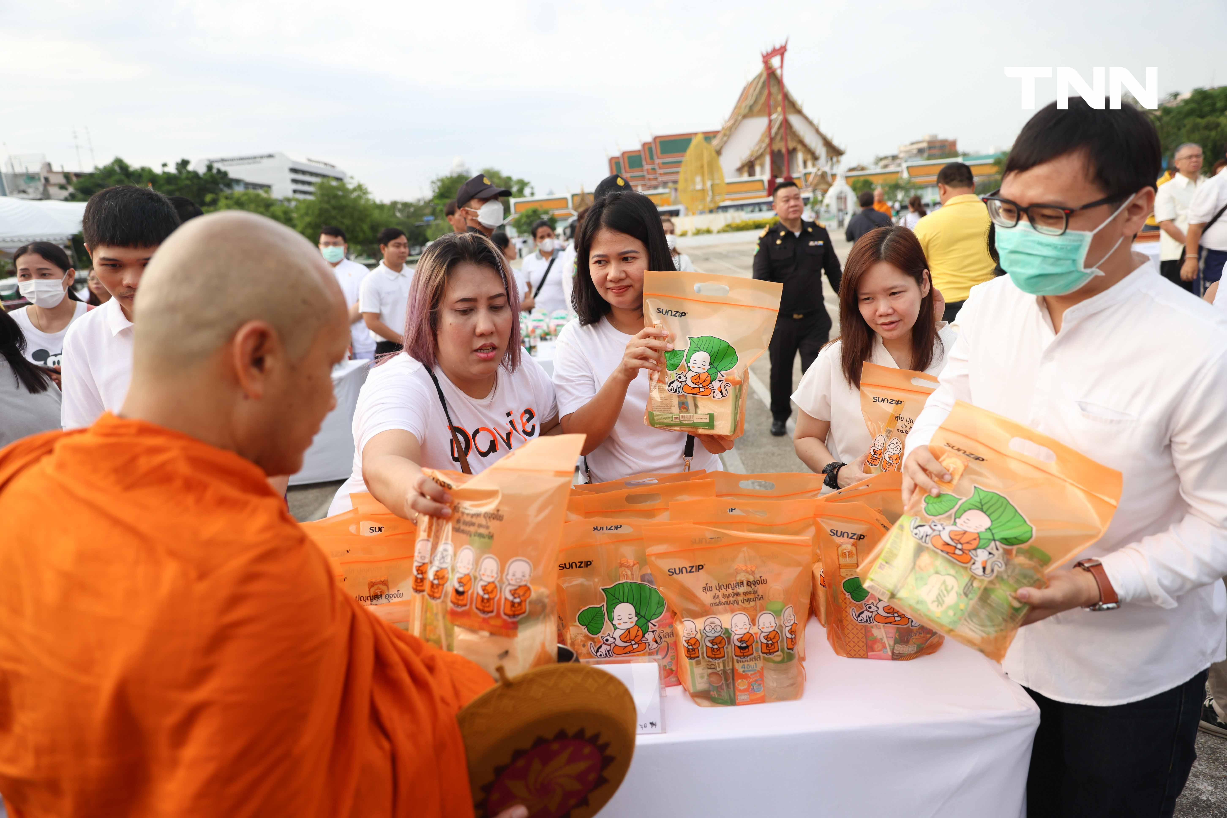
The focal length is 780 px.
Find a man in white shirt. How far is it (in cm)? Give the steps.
Pixel: (112, 323)
Opposite edges: (82, 426), (136, 188)
Size in the image = √((136 - 82)² + (426 - 188)²) = 244 px
Actual size ≈ 55.0 cm
Depth = focal length · actual size / size in the image = 780 · 55.0 / 244 = 175.8 cm
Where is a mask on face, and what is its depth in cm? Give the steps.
Pixel: (1049, 256)
Opposite edges: (1001, 261), (1119, 245)
Size in the image = √((1119 - 1001)² + (261 - 245)²) = 119 px
Actual size ≈ 16.6 cm
Depth = focal length · actual size / size in the image = 780 · 16.6 / 119 = 108.8 cm
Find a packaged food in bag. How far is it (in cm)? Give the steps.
Pixel: (990, 528)
Opposite edges: (907, 613), (1066, 446)
Size in the image = √((1066 - 907)² + (613 - 446)²) = 231 px
Actual size ≈ 30.8 cm
Depth = focal length · actual size / size in the image = 780 · 30.8 / 231 = 104.0 cm
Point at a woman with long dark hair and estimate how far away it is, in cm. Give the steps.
Pixel: (620, 345)
Opposite edges: (607, 195), (627, 475)
Size in the image = √((627 - 607)² + (475 - 195)²) = 281 px
Actual size ≈ 60.1 cm
Depth = focal length · actual size / size in the image = 780 · 60.1 / 281 = 166.8 cm
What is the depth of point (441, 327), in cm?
144.6
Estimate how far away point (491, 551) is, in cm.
100.2
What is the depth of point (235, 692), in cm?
68.4
